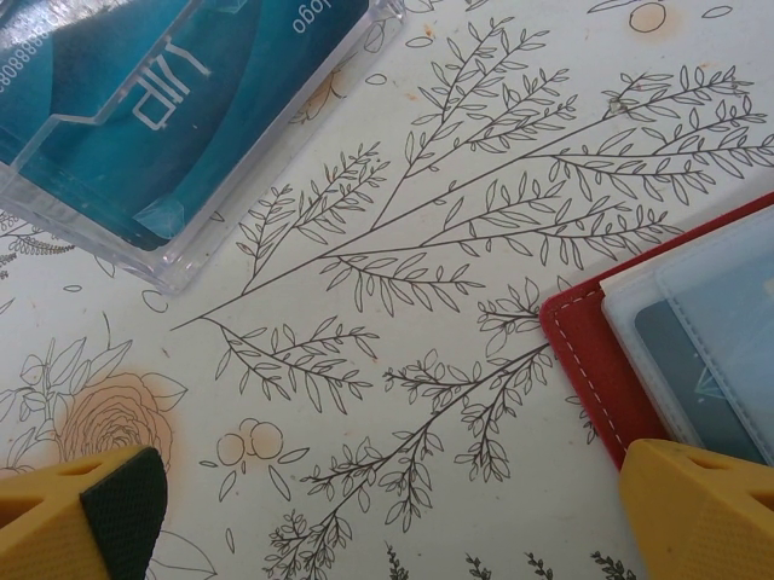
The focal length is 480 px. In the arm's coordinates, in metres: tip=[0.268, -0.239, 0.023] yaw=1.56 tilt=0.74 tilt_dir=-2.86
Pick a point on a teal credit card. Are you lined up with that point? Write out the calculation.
Teal credit card: pixel (224, 63)
Spot straight below the gripper: (411, 459)
Error right in the image: about -0.039 m
Error up in the image: about 0.097 m
Image right, in the arm's axes = (cos(yaw), sin(yaw)) = (cos(1.56), sin(1.56)) = (0.011, 1.000)
Image up, in the arm's axes = (-sin(yaw), cos(yaw)) = (-1.000, 0.011)
Move = error right * image right + error up * image up = -0.039 * (0.011, 1.000) + 0.097 * (-1.000, 0.011) = (-0.097, -0.038) m
Target = tip + move = (0.268, -0.239) + (-0.097, -0.038) = (0.171, -0.277) m
Distance to move = sqrt((-0.097)^2 + (-0.038)^2) = 0.104 m
Lined up (within 0.02 m)? 0.104 >= 0.02, so no
